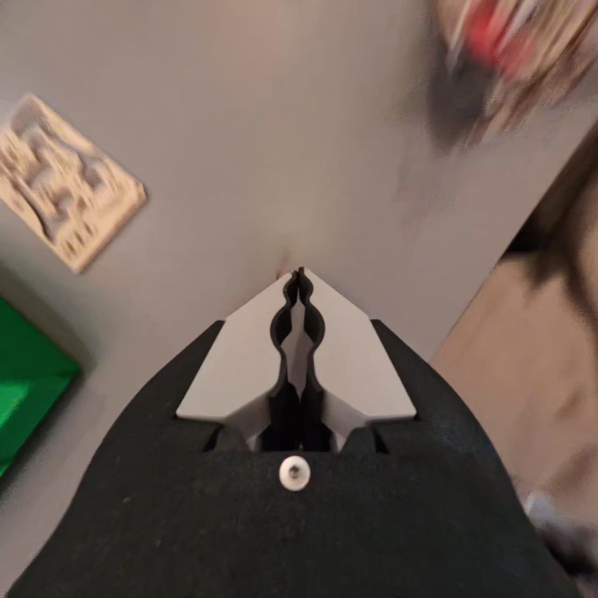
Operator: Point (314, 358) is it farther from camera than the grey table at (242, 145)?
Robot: no
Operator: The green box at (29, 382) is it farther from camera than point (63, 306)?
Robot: no
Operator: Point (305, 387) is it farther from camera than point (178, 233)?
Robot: no
